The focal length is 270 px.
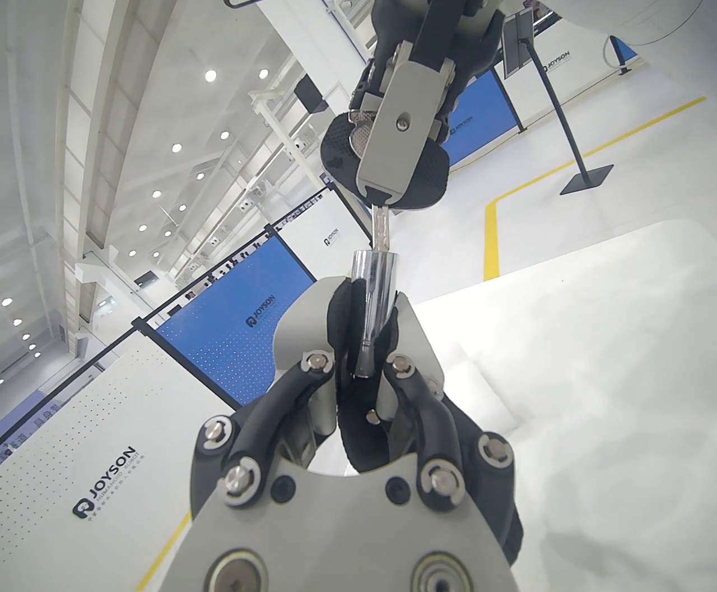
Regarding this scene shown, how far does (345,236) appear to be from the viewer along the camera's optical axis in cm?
375.9

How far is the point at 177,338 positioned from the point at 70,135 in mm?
3606

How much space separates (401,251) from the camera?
3371mm

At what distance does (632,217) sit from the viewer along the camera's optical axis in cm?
132.7

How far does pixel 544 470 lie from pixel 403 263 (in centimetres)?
279.6

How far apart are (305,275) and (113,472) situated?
218.5 cm

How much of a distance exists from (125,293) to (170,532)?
15.439 feet

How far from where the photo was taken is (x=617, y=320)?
366 mm

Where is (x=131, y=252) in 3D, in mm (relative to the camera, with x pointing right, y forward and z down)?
(-4908, 6023, -1122)

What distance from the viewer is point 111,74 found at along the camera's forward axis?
2.96 meters

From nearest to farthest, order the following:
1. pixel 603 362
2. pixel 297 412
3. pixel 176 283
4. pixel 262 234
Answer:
1. pixel 297 412
2. pixel 603 362
3. pixel 262 234
4. pixel 176 283

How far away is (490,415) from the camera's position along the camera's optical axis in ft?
1.21

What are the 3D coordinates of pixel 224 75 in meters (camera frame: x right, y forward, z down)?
(-1.898, 4.097, -3.608)

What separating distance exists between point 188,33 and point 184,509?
16.920 feet

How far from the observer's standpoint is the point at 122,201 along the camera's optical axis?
4764 millimetres

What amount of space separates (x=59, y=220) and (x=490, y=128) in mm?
7187

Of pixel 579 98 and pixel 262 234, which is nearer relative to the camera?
pixel 262 234

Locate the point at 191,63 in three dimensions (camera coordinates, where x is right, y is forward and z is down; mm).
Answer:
(-2157, 3559, -3377)

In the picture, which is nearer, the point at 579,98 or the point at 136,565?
the point at 136,565

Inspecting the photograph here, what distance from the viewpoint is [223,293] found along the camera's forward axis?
88.35 inches

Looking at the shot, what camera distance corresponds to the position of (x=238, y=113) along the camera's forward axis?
4.91 metres

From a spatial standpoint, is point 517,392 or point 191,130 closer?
point 517,392

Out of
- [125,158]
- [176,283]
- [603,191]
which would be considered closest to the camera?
[603,191]
